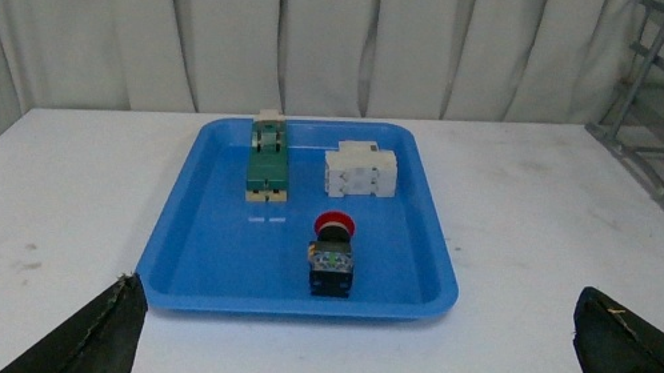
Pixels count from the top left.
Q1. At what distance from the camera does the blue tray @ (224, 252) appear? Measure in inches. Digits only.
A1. 20.0

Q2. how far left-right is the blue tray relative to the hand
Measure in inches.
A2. 3.2 to the left

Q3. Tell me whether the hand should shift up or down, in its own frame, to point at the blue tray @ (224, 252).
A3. down

